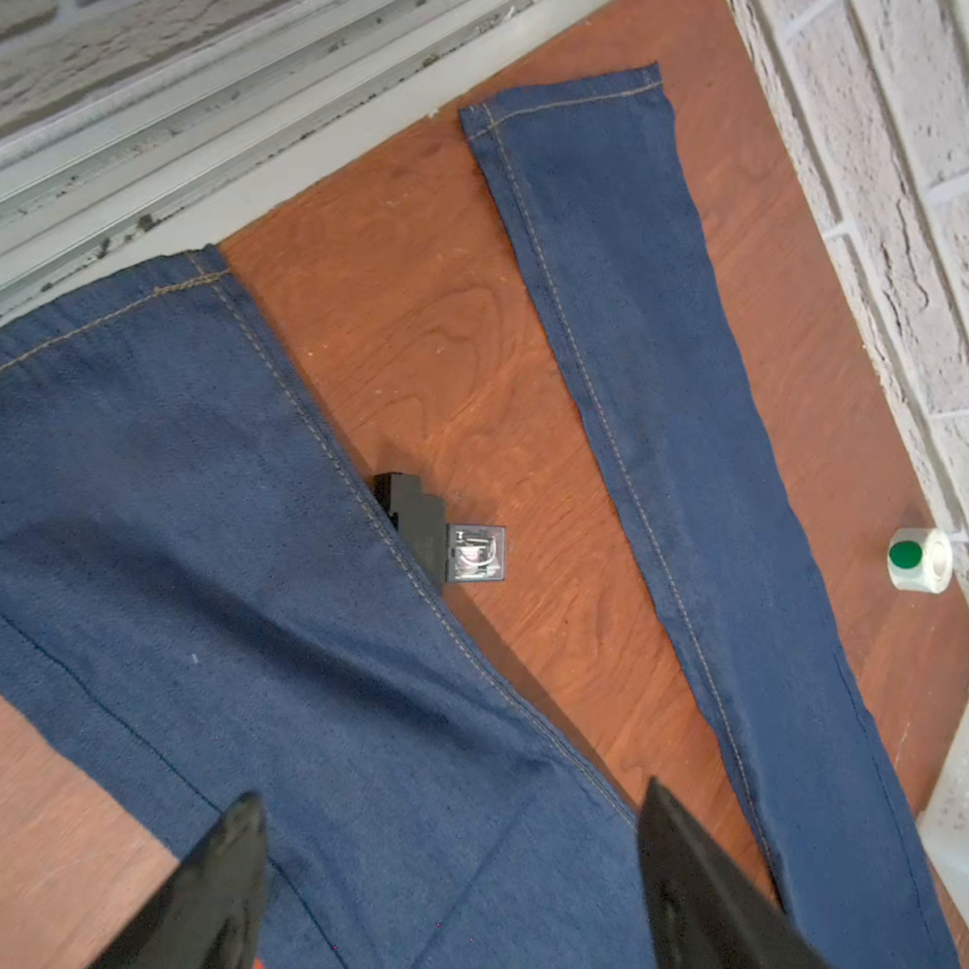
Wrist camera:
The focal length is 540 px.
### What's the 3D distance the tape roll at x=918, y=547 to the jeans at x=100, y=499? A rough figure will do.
613 millimeters.

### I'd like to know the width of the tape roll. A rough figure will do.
61 millimeters.

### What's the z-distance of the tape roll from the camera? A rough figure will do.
481 millimeters.

